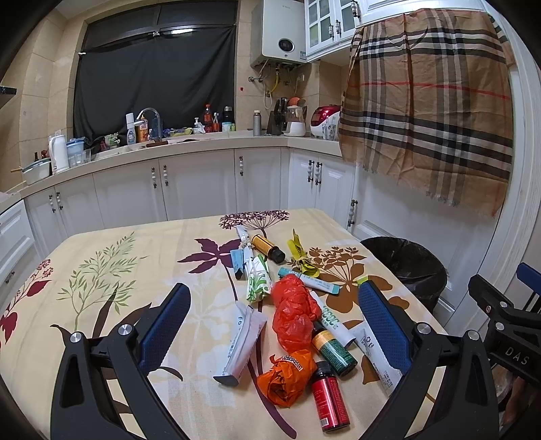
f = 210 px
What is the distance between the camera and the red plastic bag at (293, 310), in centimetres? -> It's 19.3 centimetres away.
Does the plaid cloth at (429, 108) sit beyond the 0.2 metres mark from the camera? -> yep
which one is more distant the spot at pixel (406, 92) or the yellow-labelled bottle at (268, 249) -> My answer is the spot at pixel (406, 92).
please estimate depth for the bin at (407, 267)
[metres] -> Roughly 0.523 metres from the viewpoint.
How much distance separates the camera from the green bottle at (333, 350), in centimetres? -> About 16.7 centimetres.
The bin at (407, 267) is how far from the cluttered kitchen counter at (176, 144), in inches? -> I get 45.5 inches.
